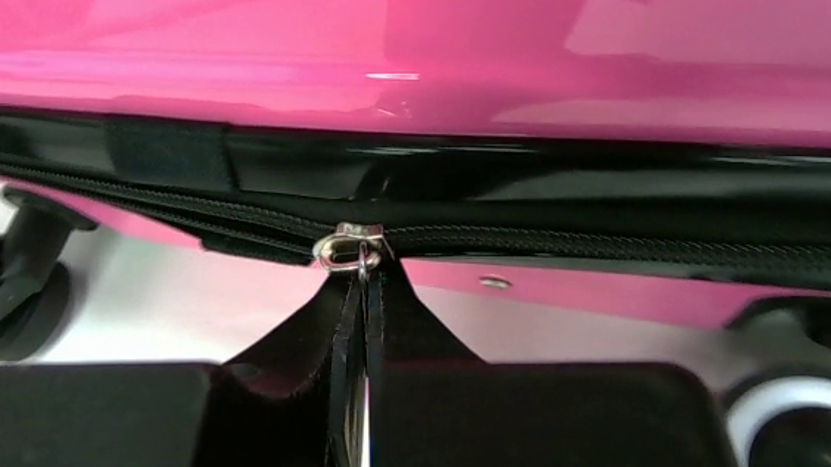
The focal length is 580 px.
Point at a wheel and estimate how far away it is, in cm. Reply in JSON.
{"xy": [28, 327], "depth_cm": 27.4}
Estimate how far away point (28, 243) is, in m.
0.273
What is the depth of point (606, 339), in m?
0.211
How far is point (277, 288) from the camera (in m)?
0.260
